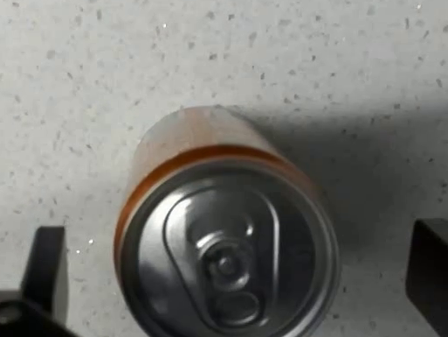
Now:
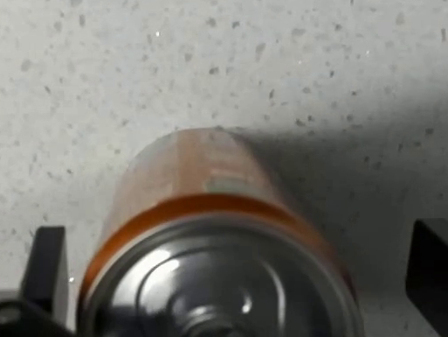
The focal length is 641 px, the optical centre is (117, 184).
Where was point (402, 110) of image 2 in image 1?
[373, 89]
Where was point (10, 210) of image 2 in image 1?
[37, 181]
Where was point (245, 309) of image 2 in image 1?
[249, 232]
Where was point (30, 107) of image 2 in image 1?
[54, 90]
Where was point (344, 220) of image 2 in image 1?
[326, 184]
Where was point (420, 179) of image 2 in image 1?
[390, 148]
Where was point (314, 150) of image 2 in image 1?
[300, 125]
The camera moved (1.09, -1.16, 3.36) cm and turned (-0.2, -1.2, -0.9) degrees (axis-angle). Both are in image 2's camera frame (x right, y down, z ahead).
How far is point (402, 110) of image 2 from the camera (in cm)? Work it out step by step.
Match in image 1: (373, 89)
Lens distortion: small
Corrected for the turn = (373, 89) rotated by (0.2, 1.2, 0.9) degrees = (390, 90)
Shift in y = 90 - 110 = -20 px
Pixels from centre = 90 - 184 = -94 px
Depth = (focal length * move down - pixels from centre * move ahead) / shift = (641 * (-1.16) - (-94) * 3.36) / (-20) = (-743.56 - (-315.84)) / (-20) = -427.72 / (-20) = 21.4 cm
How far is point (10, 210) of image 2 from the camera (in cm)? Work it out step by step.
Match in image 1: (37, 181)
Lens distortion: small
Corrected for the turn = (37, 181) rotated by (0.2, 1.2, 0.9) degrees = (51, 178)
Shift in x = 51 - 10 = 41 px
Pixels from centre = 51 - 117 = -66 px
Depth = (focal length * move right - pixels from centre * move ahead) / shift = (641 * 1.09 - (-66) * 3.36) / 41 = (698.69 - (-221.76)) / 41 = 920.45 / 41 = 22.5 cm
